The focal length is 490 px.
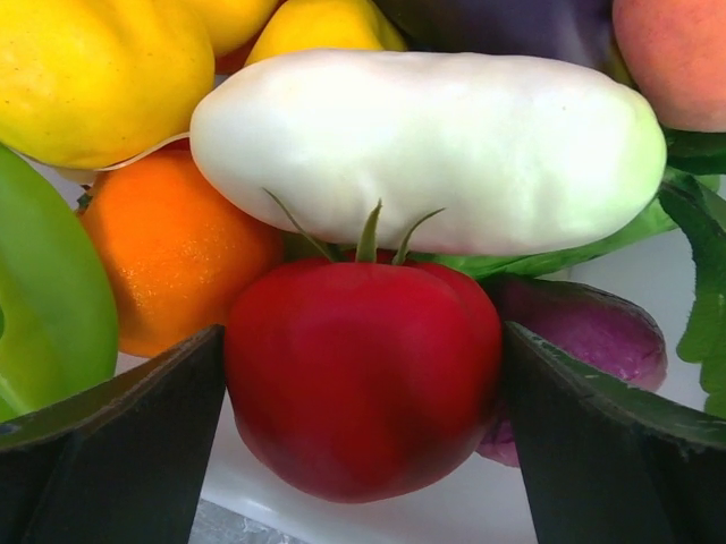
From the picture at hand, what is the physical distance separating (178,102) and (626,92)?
124 mm

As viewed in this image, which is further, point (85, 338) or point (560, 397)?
point (85, 338)

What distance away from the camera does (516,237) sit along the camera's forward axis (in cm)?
12.9

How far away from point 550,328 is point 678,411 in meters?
0.07

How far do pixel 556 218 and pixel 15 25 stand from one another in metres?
0.14

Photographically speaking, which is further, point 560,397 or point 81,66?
point 81,66

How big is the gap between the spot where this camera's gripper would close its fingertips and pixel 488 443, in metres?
0.05

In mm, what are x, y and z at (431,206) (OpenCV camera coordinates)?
(18, -17, 127)

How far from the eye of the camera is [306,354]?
114mm

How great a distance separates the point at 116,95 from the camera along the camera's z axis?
13.0 centimetres

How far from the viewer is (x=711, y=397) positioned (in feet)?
0.46

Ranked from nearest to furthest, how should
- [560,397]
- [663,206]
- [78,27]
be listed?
[560,397], [78,27], [663,206]

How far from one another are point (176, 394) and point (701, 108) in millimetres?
149

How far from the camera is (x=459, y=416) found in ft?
0.39

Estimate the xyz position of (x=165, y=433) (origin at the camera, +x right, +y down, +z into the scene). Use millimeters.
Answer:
(-41, 34, 102)

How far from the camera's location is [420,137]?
123 millimetres

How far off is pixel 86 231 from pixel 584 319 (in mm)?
151

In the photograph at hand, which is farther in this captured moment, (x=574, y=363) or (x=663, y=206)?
(x=663, y=206)

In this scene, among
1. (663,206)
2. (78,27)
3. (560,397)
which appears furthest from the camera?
(663,206)

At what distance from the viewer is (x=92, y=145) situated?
13.5 cm

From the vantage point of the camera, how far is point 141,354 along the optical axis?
15.0 centimetres

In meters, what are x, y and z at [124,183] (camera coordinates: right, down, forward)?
(-0.072, -0.027, 0.148)

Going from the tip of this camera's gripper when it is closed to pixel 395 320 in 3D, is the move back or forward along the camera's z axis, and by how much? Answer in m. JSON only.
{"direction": "back", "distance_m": 0.035}

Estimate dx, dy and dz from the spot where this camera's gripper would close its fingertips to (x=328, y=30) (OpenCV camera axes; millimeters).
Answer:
(-11, -100, 15)

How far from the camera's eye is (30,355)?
0.370 feet

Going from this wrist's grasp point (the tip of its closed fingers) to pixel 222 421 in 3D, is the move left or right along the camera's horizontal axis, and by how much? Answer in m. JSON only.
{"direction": "left", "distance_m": 0.042}

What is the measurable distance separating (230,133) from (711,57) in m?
0.12
